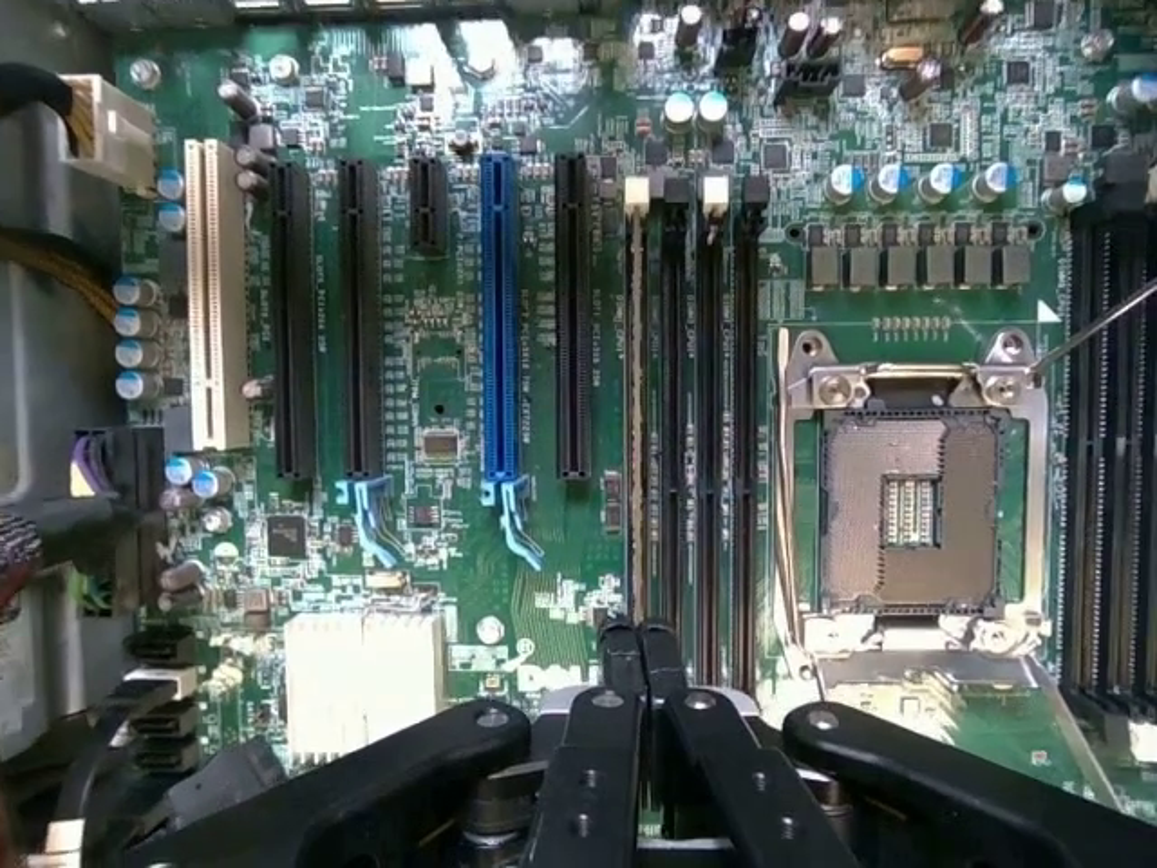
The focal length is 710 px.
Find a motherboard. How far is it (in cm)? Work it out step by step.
Position in the image: (536, 326)
Endpoints: (132, 409), (1141, 409)
Apparent span = 1141 - 132 = 1009 px
Actual span: about 29.2 cm
Depth = focal length * actual span / apparent span = 710 * 29.2 / 1009 = 20.5 cm
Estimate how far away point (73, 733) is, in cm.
21.0
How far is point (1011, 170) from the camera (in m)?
0.190
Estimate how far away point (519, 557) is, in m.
0.210
